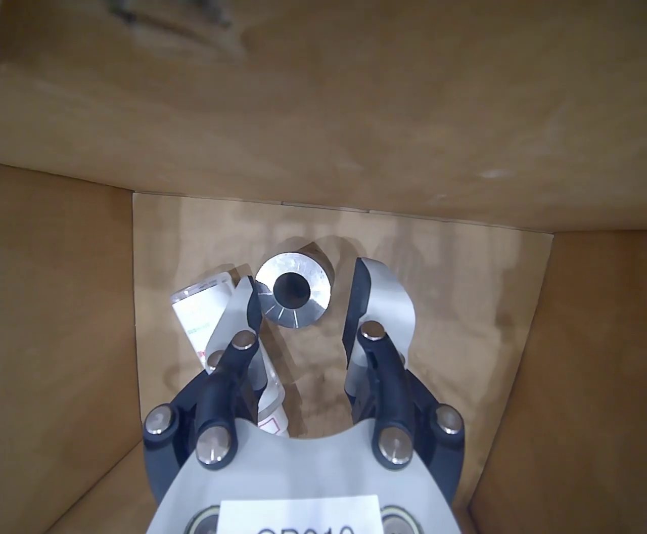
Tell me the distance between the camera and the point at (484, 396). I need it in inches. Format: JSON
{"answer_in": 6.7}
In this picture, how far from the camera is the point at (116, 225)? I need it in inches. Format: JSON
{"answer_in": 7.0}
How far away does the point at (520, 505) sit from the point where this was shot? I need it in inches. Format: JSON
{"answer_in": 5.6}
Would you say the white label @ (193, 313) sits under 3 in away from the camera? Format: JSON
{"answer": false}
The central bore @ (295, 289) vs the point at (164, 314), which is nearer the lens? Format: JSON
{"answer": "central bore @ (295, 289)"}
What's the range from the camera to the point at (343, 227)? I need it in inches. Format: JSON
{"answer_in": 6.6}
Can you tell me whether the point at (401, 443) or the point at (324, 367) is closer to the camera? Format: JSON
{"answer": "point at (401, 443)"}
